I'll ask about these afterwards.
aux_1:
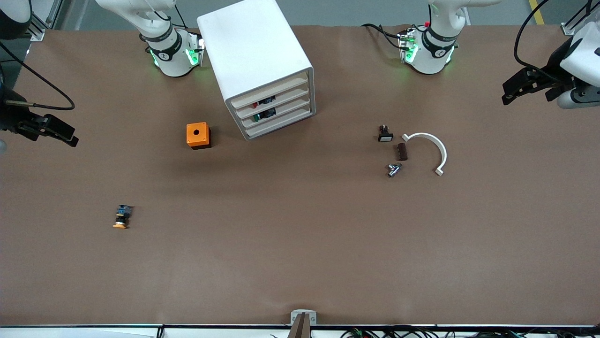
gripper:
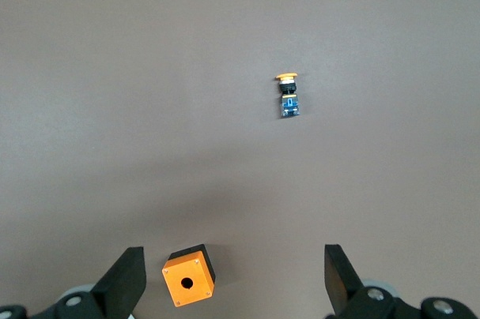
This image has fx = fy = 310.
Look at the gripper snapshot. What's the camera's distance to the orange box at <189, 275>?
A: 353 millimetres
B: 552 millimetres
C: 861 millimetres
B
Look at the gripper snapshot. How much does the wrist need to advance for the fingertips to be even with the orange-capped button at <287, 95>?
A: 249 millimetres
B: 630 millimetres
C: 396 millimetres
C
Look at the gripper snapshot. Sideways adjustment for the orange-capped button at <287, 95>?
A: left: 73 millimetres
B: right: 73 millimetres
B
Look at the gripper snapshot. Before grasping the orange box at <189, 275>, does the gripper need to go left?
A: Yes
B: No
A
